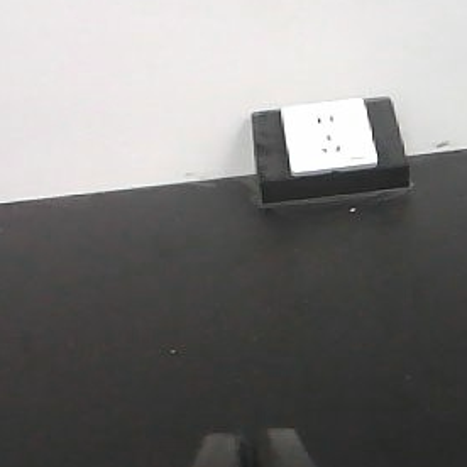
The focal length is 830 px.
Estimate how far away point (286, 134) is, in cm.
83.2
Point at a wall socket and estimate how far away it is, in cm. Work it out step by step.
Position in the image: (329, 134)
Edges: (286, 142), (372, 131)
Size in the image = √((372 - 286)² + (142 - 131)²) = 87 px
True size ≈ 8.6 cm
Distance from the camera = focal length × true size / size in the image = 830 × 8.6 / 87 = 82.0 cm
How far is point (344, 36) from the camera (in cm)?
83.8
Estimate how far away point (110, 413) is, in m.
0.531
